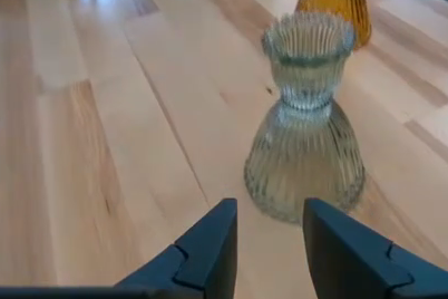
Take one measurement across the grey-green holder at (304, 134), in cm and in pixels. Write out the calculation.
Real span ≈ 9.2 cm
Opposite edges: (304, 12), (304, 199)
Span in pixels = 199 − 12 = 187 px
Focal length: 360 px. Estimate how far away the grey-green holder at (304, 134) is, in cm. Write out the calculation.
Depth = focal length × real span ÷ span in pixels = 360 × 9.2 ÷ 187 = 17.7 cm
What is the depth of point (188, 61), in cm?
31.5
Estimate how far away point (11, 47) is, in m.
0.371
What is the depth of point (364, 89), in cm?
26.4
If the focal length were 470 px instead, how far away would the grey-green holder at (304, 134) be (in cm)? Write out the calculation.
Depth = focal length × real span ÷ span in pixels = 470 × 9.2 ÷ 187 = 23.1 cm
